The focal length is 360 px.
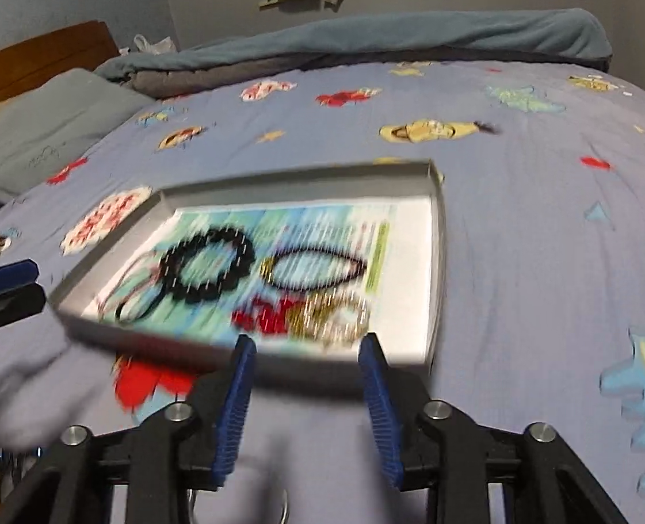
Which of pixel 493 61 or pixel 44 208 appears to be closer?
pixel 44 208

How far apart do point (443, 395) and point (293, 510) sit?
8.7cm

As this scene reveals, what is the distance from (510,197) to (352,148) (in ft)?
0.704

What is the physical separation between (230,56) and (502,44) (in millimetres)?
846

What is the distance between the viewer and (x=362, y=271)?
23.8cm

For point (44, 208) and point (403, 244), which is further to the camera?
point (44, 208)

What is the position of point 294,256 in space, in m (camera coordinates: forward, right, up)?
(0.266, -0.021, 0.004)

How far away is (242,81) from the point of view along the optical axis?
1.011 metres

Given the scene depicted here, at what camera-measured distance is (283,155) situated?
0.452m

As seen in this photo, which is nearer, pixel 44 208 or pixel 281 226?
pixel 281 226

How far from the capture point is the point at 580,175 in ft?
0.912

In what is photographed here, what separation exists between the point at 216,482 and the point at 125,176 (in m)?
0.609

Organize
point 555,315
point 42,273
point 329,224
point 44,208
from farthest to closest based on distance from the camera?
point 44,208 > point 42,273 > point 329,224 > point 555,315

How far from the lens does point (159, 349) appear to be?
192mm

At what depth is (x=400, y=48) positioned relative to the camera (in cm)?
87.9

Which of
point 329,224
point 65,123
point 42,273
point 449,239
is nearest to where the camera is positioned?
point 449,239

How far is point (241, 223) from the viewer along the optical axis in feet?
1.067

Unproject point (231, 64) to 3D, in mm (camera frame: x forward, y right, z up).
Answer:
(1001, -289, 646)

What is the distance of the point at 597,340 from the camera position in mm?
149

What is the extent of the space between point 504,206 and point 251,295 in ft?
0.696

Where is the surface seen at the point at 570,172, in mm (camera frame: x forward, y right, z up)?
(286, 251, 88)

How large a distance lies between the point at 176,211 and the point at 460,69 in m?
0.751

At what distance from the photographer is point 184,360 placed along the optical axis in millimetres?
191
